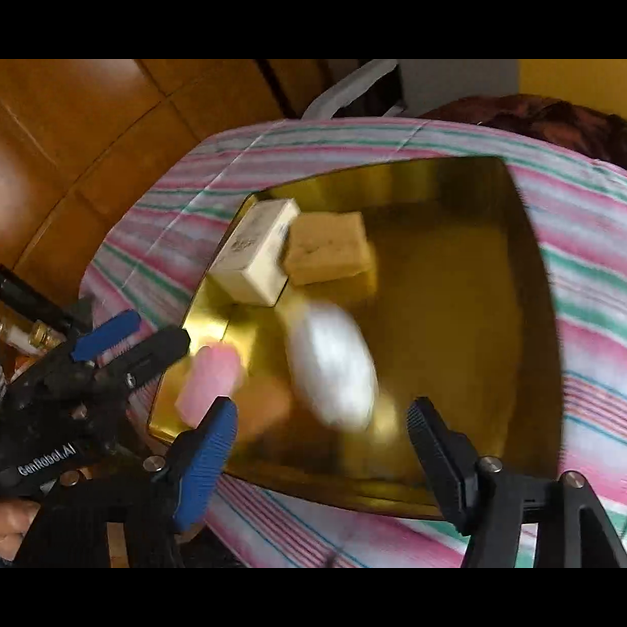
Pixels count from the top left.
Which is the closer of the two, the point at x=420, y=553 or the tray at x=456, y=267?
point at x=420, y=553
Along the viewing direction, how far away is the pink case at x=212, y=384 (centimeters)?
21.7
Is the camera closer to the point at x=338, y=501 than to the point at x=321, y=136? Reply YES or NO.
YES.
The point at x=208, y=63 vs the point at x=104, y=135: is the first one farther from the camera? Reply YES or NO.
YES.
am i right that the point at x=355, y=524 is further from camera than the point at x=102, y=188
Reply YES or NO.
NO.
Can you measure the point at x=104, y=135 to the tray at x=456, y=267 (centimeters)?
90.7
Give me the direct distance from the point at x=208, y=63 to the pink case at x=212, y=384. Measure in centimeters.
106.0
